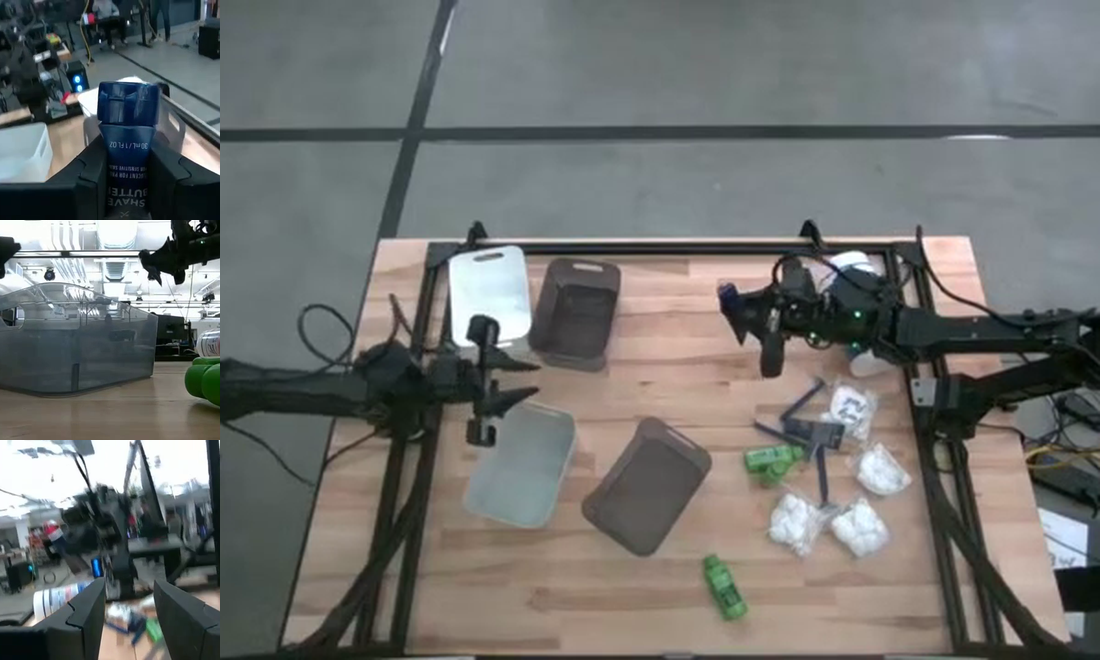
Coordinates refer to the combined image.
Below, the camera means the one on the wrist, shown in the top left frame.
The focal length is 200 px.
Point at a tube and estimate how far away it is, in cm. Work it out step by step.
Pixel: (126, 150)
Opposite edges: (123, 205), (129, 83)
Apparent size = sqrt((129 - 123)**2 + (205 - 83)**2) = 122 px
Physical size ~ 5.3 cm
Distance = focal length * physical size / apparent size = 200 * 5.3 / 122 = 8.7 cm
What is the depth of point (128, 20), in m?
4.354
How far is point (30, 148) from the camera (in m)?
0.506
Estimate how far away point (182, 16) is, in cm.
501.4
